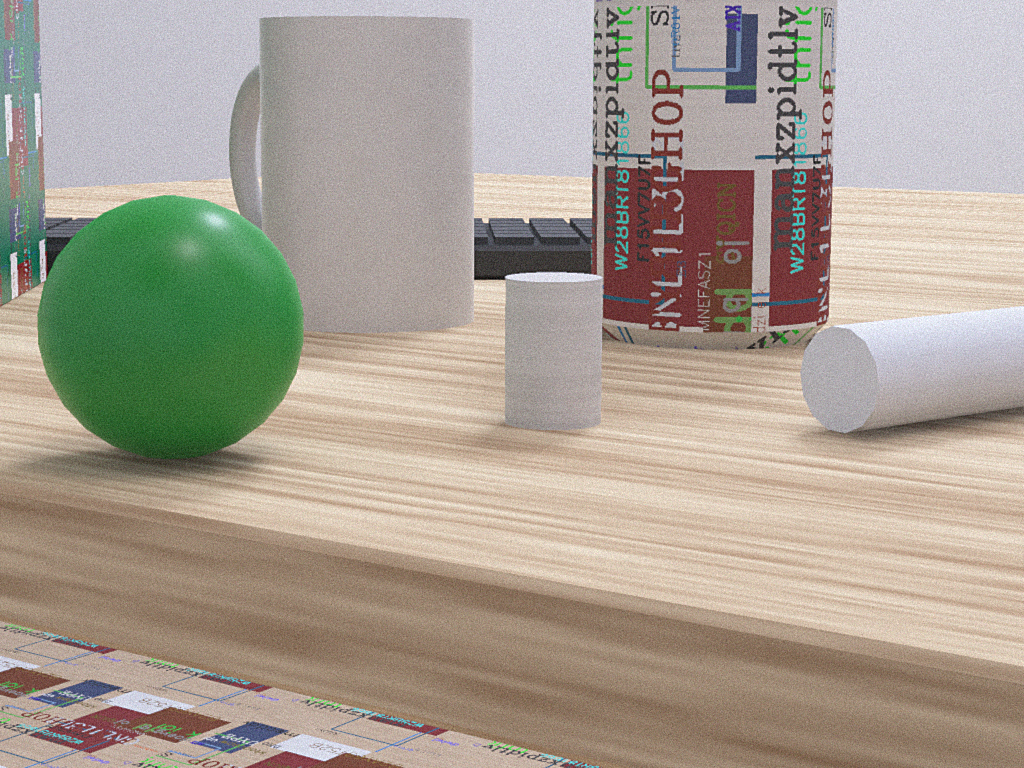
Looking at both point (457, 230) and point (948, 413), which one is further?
point (457, 230)

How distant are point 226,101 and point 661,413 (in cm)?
351.9

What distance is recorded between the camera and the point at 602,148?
615 mm

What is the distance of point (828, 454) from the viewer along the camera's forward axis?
1.437 feet

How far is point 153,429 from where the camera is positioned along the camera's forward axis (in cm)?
41.0

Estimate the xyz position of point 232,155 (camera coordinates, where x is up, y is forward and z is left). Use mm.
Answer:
(82, 712, 100)

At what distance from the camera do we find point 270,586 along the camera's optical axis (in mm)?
363

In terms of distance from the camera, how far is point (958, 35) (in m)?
3.526

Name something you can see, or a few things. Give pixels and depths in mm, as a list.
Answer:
- ball (170, 327): 400 mm
- cylinder (553, 350): 464 mm

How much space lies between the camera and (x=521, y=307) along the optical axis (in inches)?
18.32

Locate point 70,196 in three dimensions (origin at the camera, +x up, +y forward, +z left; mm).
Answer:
(129, 1360, 303)

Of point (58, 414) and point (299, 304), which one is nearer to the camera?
point (299, 304)

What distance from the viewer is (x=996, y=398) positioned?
18.85 inches

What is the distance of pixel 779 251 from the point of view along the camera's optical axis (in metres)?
0.600

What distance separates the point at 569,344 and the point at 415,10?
3398mm

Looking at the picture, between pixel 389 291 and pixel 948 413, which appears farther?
pixel 389 291

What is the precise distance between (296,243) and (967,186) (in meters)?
3.063
